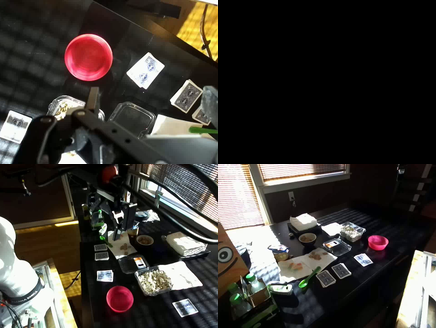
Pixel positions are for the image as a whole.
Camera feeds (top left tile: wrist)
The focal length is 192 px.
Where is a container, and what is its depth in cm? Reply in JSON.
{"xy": [65, 97], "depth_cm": 52.1}
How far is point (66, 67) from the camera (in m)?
0.540
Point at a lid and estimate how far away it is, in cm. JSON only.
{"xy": [133, 118], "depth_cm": 59.6}
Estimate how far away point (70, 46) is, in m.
0.501
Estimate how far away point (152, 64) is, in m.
0.564
